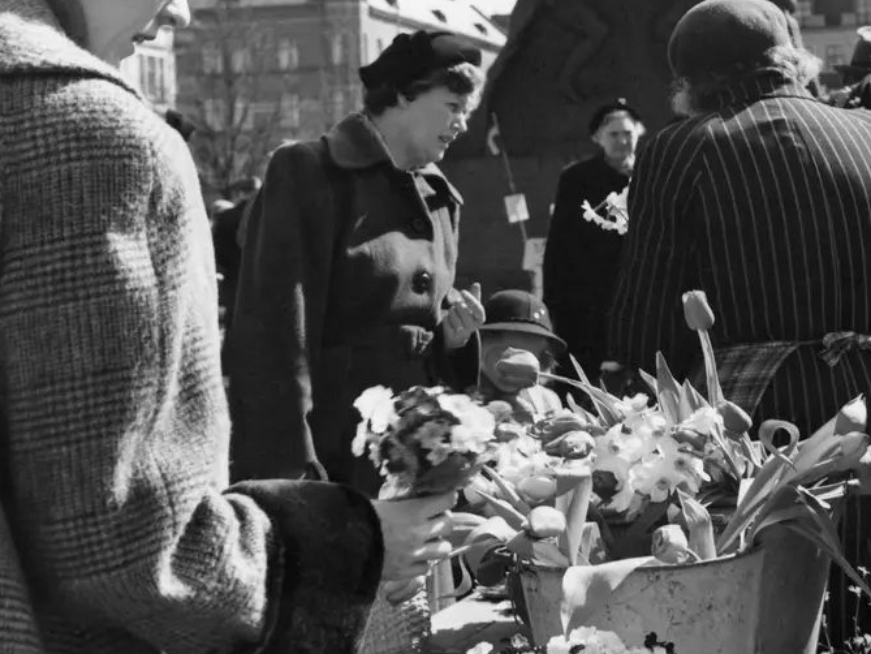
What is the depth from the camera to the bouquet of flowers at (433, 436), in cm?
193.7
